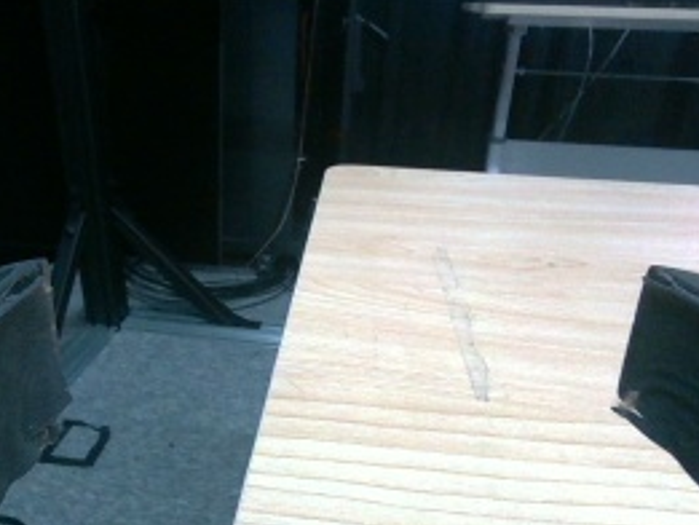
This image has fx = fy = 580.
1. How far back from the lens is point column 542, row 464?
A) 96 millimetres
B) 197 millimetres
B
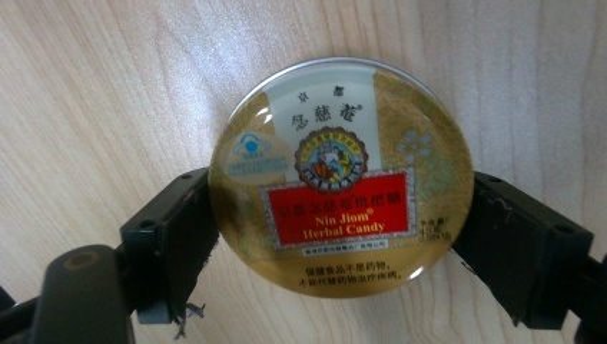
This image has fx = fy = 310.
2. How far back from the lens is point column 375, row 166?
A) 72 millimetres
B) 11 millimetres
C) 38 millimetres
D) 20 millimetres
A
